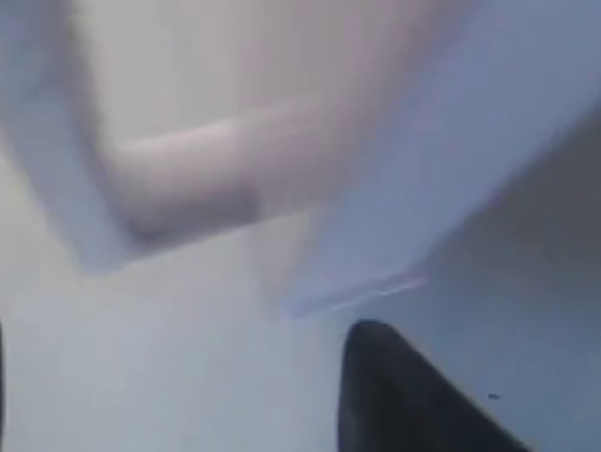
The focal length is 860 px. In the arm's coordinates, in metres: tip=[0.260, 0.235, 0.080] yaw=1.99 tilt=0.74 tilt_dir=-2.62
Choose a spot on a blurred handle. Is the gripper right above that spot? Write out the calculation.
Blurred handle: at (180, 178)
Spot straight below the gripper: (199, 425)
Error right in the picture ≈ -0.006 m
Error up in the picture ≈ 0.061 m
Picture right, in the arm's axes = (cos(yaw), sin(yaw)) = (cos(1.99), sin(1.99)) = (-0.407, 0.913)
Picture up, in the arm's axes = (-sin(yaw), cos(yaw)) = (-0.913, -0.407)
Move = error right × picture right + error up × picture up = -0.006 × (-0.407, 0.913) + 0.061 × (-0.913, -0.407) = (-0.053, -0.030) m
Target = tip + move = (0.260, 0.235) + (-0.053, -0.030) = (0.207, 0.205) m
Distance to move = √((-0.053)² + (-0.030)²) = 0.061 m
Lined up (within 0.02 m)? 0.061 ≥ 0.02, so no
